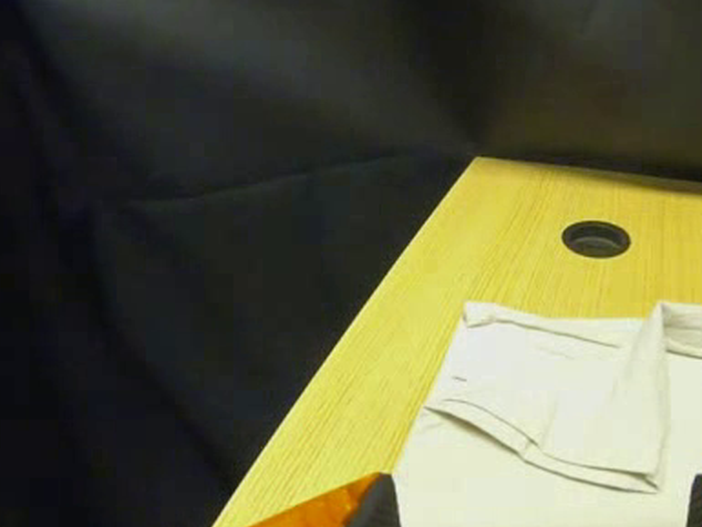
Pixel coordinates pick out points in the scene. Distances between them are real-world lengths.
Please estimate how far point (206, 19) lies from point (243, 493).
Answer: That's roughly 43.0 centimetres.
Let me know the depth of point (524, 51).
Answer: 44.6 centimetres from the camera.
From the camera, how far is point (688, 194)?
Answer: About 45.9 centimetres.
